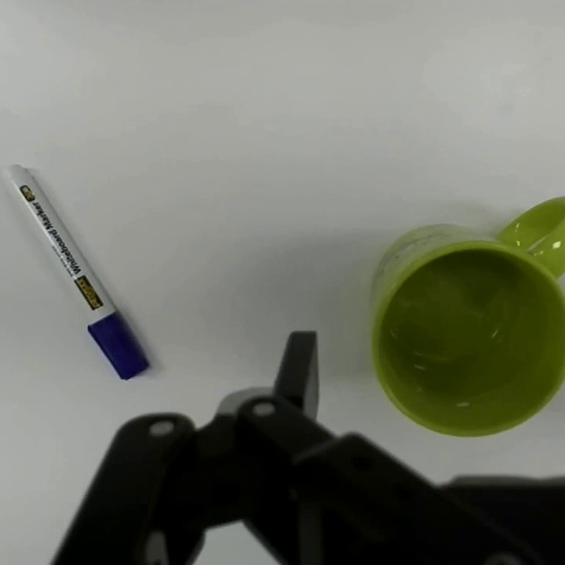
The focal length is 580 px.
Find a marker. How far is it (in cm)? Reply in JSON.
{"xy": [74, 267], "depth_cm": 33.0}
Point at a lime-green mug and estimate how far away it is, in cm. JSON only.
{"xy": [471, 337], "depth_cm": 33.5}
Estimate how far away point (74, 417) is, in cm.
34.9
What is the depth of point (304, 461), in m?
0.09
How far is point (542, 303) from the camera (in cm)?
30.0
